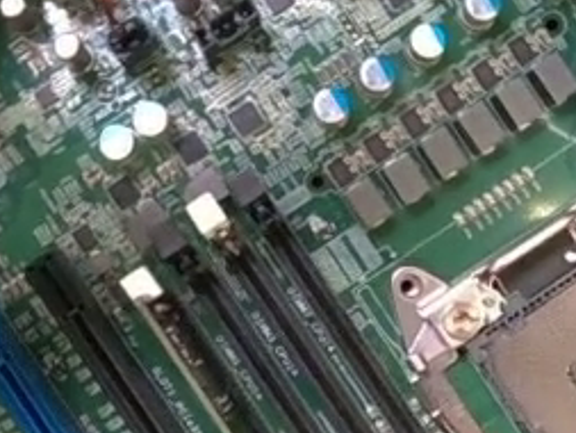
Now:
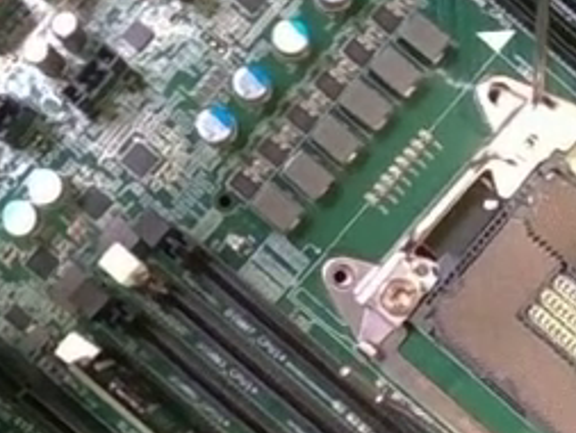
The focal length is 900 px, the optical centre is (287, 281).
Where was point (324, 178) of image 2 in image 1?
[420, 187]
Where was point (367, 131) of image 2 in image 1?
[474, 153]
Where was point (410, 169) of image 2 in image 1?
[504, 202]
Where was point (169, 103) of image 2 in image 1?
[290, 72]
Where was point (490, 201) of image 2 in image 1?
[572, 254]
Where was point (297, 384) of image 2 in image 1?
[337, 377]
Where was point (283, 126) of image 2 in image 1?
[394, 125]
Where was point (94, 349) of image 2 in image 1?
[157, 290]
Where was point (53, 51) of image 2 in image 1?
out of view
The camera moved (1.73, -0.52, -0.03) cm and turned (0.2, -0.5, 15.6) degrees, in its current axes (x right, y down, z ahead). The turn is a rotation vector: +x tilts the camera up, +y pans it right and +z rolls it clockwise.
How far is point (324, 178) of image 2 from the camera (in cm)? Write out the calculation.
In image 1: (420, 187)
Lens distortion: small
With the camera's turn undone = (420, 187) rotated by (-0.2, 0.5, -15.6) degrees = (398, 157)
Parallax in x = 398 − 324 = 74 px
Pixels from centre = 398 − 287 = 111 px
Depth = (focal length × move right − pixels from centre × move ahead) / parallax = (900 × 1.73 − 111 × (-0.03)) / 74 = (1557 − (-3.33)) / 74 = 1560.33 / 74 = 21.1 cm
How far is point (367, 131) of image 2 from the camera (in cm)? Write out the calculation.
In image 1: (474, 153)
Lens distortion: small
With the camera's turn undone = (474, 153) rotated by (-0.2, 0.5, -15.6) degrees = (441, 109)
Parallax in x = 441 − 367 = 74 px
Pixels from centre = 441 − 287 = 154 px
Depth = (focal length × move right − pixels from centre × move ahead) / parallax = (900 × 1.73 − 154 × (-0.03)) / 74 = (1557 − (-4.62)) / 74 = 1561.62 / 74 = 21.1 cm
